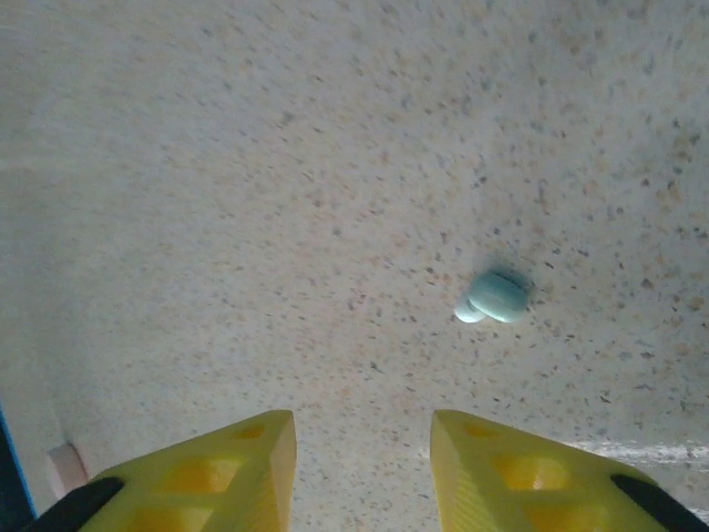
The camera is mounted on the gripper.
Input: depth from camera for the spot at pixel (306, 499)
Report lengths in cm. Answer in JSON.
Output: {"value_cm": 26.5}
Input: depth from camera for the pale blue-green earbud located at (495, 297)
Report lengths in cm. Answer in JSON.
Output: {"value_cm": 15.8}
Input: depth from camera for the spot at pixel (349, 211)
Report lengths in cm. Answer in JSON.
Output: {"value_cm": 20.3}
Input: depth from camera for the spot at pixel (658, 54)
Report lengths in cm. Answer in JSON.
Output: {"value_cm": 12.7}
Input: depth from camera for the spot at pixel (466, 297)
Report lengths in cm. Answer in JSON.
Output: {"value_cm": 17.3}
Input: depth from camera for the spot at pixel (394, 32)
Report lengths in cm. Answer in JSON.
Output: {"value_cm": 17.2}
